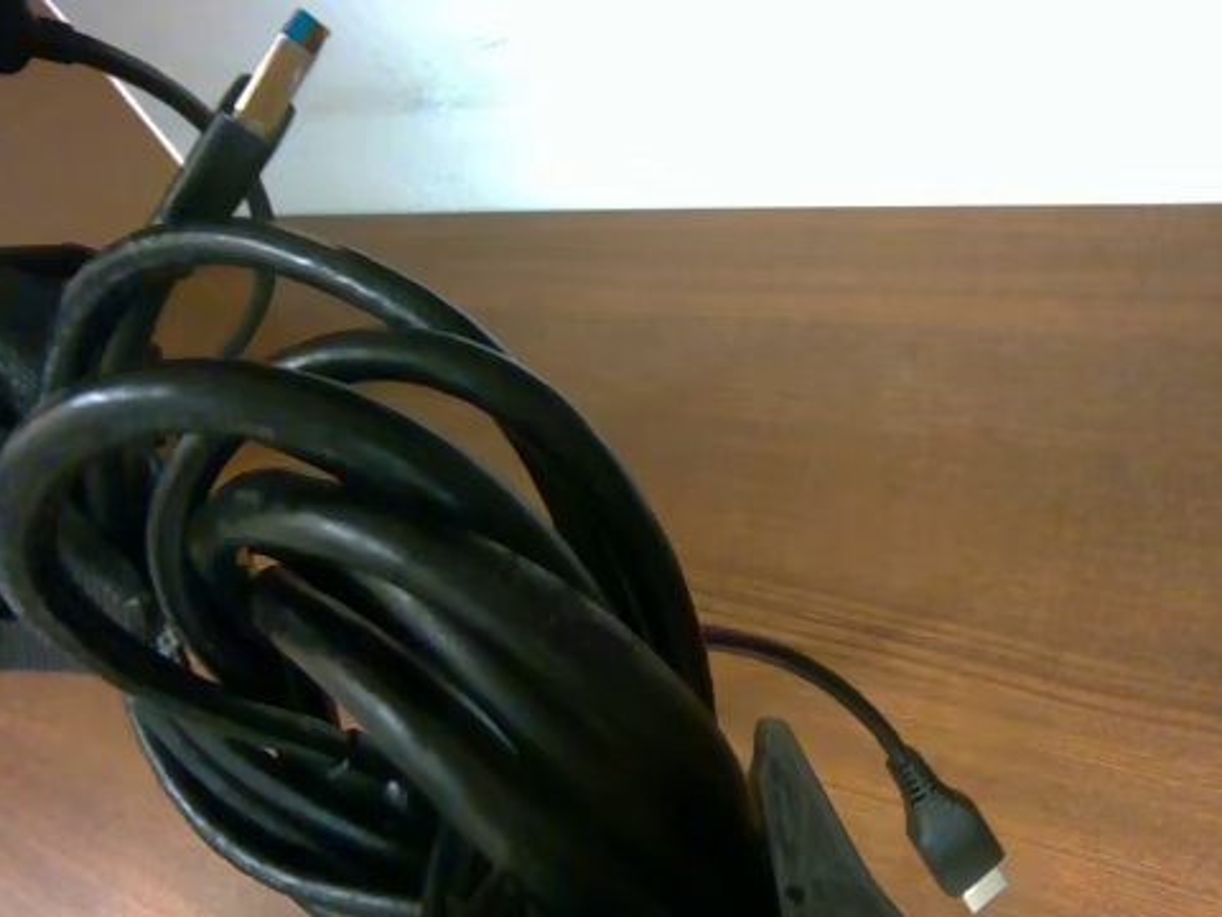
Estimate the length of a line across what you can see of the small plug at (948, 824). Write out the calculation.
True span ~ 2.0 cm
Edges: (914, 846), (975, 809)
Span in the image = sqrt((975 - 914)**2 + (846 - 809)**2) = 71 px
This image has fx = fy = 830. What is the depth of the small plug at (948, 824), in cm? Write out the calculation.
Depth = focal length * true span / span in the image = 830 * 2.0 / 71 = 23.4 cm
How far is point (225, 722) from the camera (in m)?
0.118
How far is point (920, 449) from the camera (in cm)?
54.0
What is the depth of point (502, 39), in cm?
71.9
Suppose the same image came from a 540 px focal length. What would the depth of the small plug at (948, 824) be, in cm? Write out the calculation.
Depth = focal length * true span / span in the image = 540 * 2.0 / 71 = 15.2 cm
